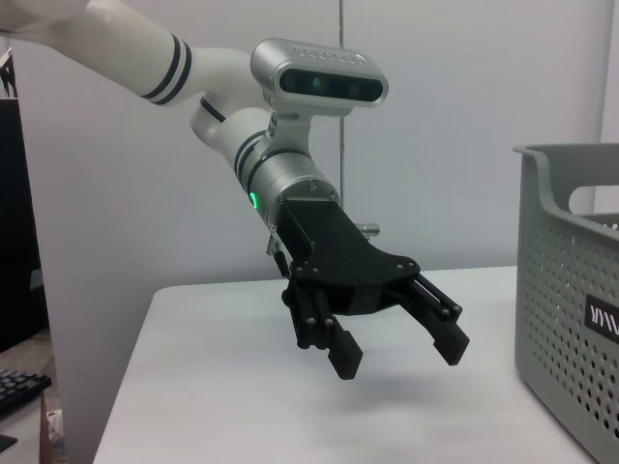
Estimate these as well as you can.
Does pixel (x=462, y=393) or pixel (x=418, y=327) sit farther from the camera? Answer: Pixel (x=418, y=327)
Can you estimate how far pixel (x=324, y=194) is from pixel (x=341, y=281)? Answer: 4.7in
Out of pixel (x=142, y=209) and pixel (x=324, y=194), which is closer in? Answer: Pixel (x=324, y=194)
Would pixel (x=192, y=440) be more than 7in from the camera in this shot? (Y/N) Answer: Y
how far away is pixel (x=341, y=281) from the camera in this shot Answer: 15.0in
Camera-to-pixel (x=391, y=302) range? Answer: 16.0in
